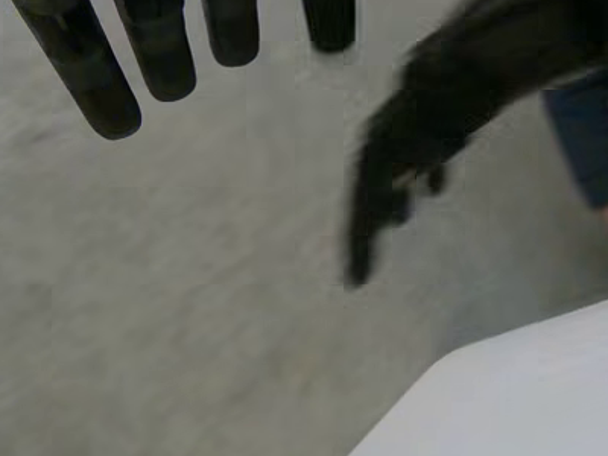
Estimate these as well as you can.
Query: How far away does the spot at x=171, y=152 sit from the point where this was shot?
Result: ~0.85 m
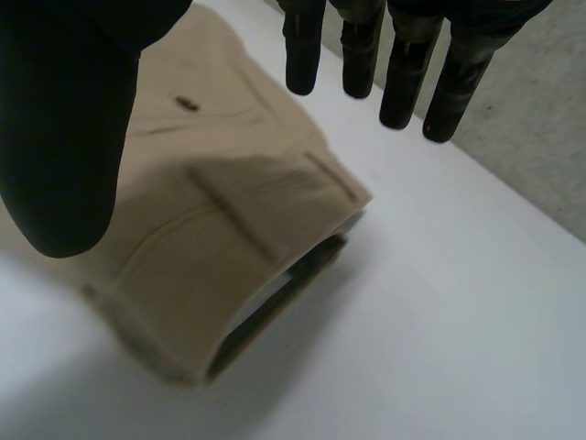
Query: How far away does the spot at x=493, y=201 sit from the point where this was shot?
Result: ~0.52 m
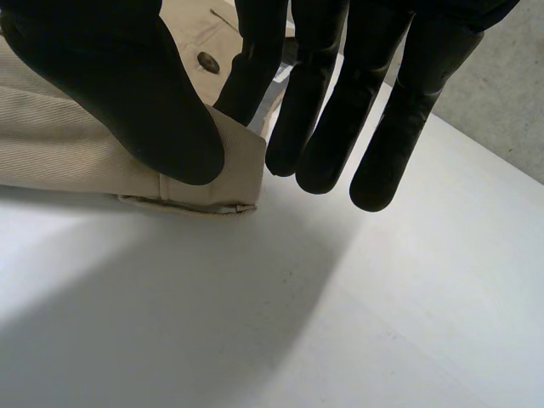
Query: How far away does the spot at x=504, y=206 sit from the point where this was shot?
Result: ~0.44 m
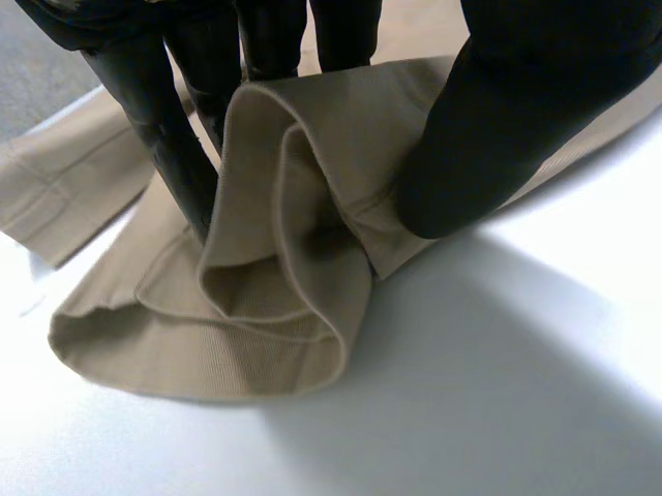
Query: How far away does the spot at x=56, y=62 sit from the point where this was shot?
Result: ~0.62 m
